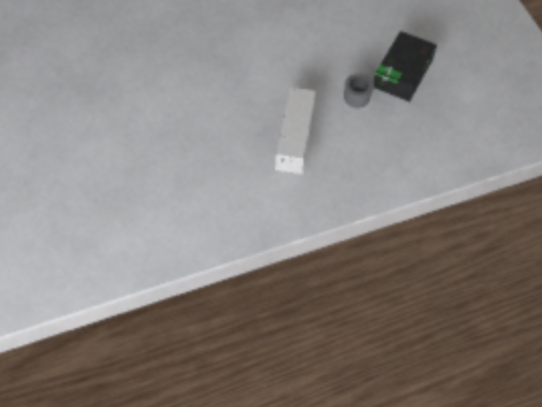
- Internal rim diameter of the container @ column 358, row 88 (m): 0.02
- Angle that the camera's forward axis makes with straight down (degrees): 32
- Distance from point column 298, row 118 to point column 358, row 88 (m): 0.09
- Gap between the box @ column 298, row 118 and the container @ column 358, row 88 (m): 0.03
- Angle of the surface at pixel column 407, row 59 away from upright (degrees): 90
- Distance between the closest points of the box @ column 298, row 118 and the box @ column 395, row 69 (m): 0.07
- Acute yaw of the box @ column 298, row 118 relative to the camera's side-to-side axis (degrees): 80
